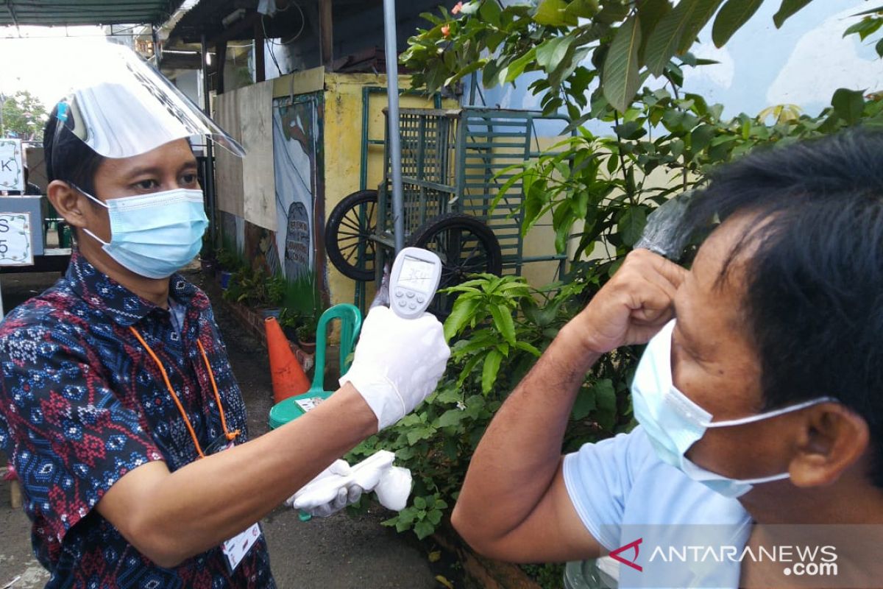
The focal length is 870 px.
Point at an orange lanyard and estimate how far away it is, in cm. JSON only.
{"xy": [178, 400], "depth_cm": 90.9}
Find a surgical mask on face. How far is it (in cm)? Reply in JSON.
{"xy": [686, 417], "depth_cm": 71.6}
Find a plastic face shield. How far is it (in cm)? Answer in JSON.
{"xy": [128, 107], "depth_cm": 88.7}
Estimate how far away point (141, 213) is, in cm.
92.9
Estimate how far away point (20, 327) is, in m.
0.80
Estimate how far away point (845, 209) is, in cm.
63.5
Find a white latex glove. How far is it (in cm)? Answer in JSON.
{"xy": [396, 363], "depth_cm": 83.5}
